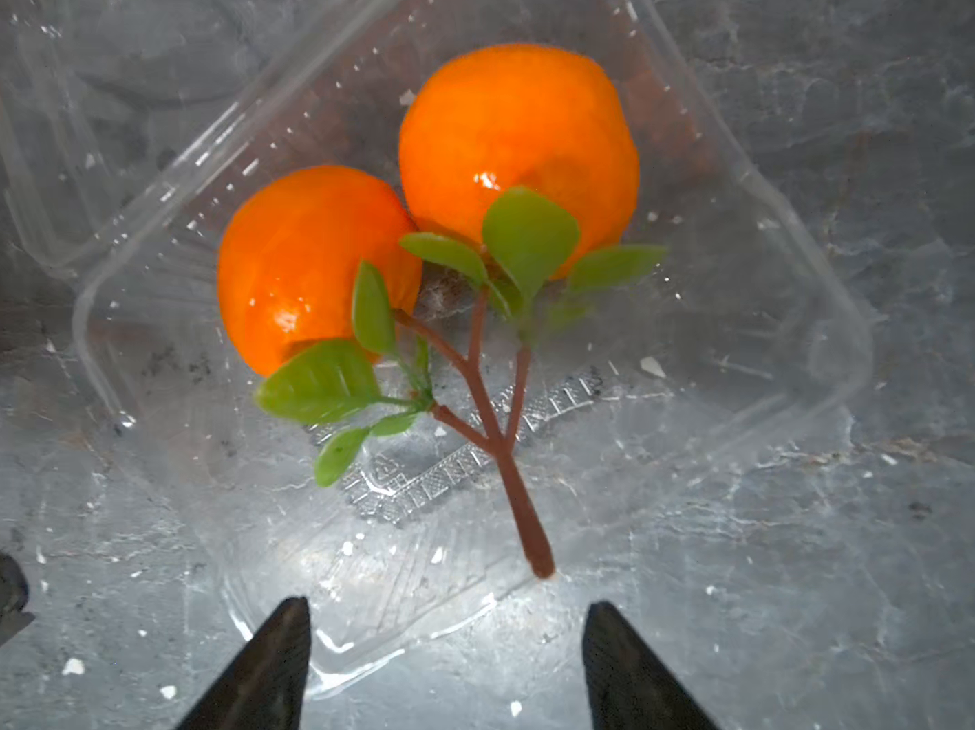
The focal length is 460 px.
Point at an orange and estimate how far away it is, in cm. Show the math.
Position in the image: (327, 218)
Opposite edges: (276, 181), (347, 337)
Size in pixels = √((347 - 276)² + (337 - 181)²) = 171 px
Actual size ≈ 4.5 cm
Depth = focal length × actual size / size in pixels = 460 × 4.5 / 171 = 12.1 cm
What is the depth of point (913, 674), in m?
0.149
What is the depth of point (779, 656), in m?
0.157
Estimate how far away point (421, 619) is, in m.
0.182
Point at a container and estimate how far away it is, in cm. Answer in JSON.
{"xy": [717, 352], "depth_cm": 15.2}
